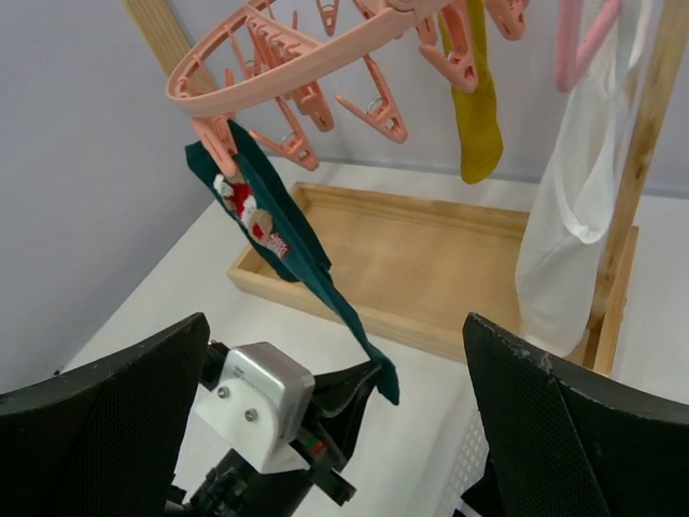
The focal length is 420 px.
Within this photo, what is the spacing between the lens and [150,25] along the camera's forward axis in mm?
493

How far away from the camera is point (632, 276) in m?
0.55

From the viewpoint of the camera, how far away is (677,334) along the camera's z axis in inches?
19.33

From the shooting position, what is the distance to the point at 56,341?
31.90 inches

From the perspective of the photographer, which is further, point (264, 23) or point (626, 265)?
point (626, 265)

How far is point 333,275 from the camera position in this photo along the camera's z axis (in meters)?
0.71

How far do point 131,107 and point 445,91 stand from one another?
60.7 centimetres

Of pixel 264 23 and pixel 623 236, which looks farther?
pixel 623 236

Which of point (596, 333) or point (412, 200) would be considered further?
point (412, 200)

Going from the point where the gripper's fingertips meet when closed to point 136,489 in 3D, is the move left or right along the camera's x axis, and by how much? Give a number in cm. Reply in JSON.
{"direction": "left", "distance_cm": 4.5}

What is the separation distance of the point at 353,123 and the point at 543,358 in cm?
80.6

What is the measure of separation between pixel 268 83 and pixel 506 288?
1.494 feet

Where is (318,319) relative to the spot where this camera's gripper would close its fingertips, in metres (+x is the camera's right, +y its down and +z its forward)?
(-0.038, 0.070, 0.514)

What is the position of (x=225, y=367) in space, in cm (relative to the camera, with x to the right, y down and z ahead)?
(-5.9, 5.3, 21.0)

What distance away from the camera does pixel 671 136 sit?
583 mm

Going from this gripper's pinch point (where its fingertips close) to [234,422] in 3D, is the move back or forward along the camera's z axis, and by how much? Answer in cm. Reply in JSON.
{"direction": "forward", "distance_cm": 5.4}

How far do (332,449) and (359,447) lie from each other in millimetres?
279

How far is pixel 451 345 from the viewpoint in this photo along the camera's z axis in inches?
20.53

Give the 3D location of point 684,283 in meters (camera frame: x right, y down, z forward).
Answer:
(0.430, 0.027, 0.527)

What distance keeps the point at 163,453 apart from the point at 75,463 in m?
0.04

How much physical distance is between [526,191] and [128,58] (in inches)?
30.80

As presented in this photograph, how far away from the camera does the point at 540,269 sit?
0.35 metres

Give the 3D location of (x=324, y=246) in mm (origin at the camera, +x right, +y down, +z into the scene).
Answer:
(-36, -29, 759)

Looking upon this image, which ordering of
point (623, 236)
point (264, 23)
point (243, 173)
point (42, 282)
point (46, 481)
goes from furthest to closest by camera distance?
point (42, 282), point (623, 236), point (264, 23), point (243, 173), point (46, 481)

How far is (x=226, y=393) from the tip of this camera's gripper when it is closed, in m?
0.09

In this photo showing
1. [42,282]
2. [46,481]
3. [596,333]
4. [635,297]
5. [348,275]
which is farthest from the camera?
[42,282]

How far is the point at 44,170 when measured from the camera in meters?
0.73
